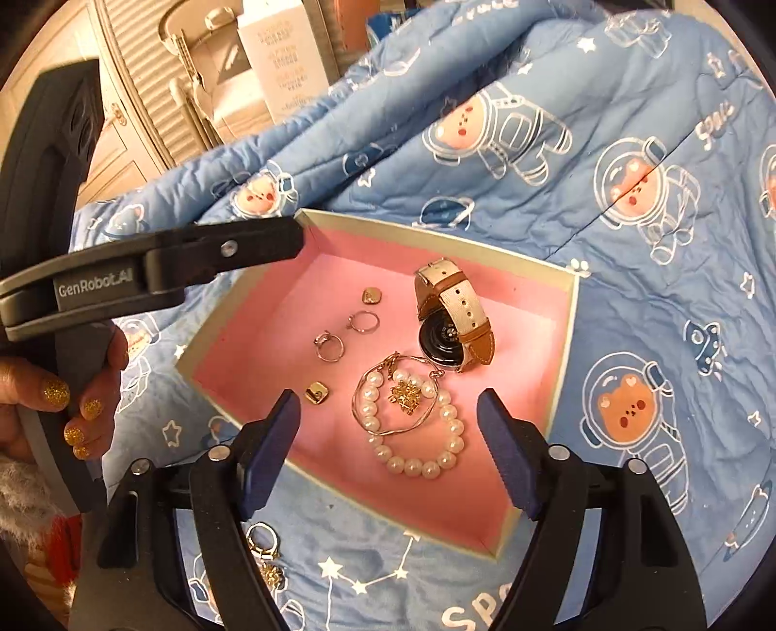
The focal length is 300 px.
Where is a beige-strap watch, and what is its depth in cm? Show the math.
Location: (443, 286)
Edge pixels: (426, 265), (475, 363)
Size in the image = √((475 - 426)² + (363 - 265)²) = 110 px
Real size ≈ 5.5 cm
Distance from the camera = focal length × real size / size in the image = 300 × 5.5 / 110 = 15.0 cm
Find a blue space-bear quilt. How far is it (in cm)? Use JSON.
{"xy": [588, 141], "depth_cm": 15.3}
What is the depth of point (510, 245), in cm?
21.9
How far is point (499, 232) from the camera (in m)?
0.225
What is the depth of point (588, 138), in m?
0.151
